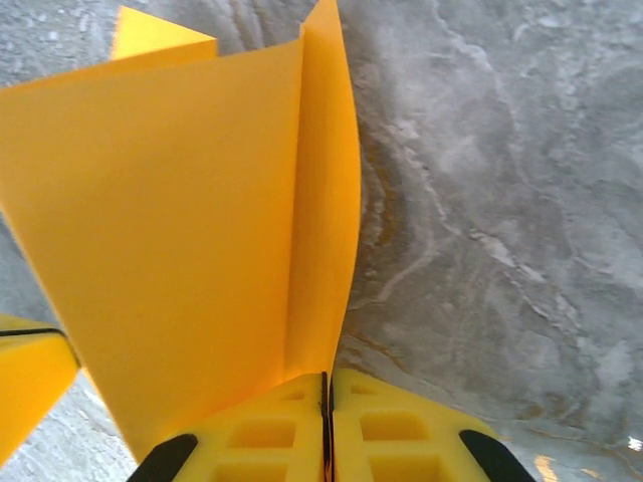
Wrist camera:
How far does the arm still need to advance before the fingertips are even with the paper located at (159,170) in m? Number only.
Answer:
0.010
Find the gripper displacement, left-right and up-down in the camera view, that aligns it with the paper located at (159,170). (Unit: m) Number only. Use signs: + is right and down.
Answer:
[-0.035, -0.051]
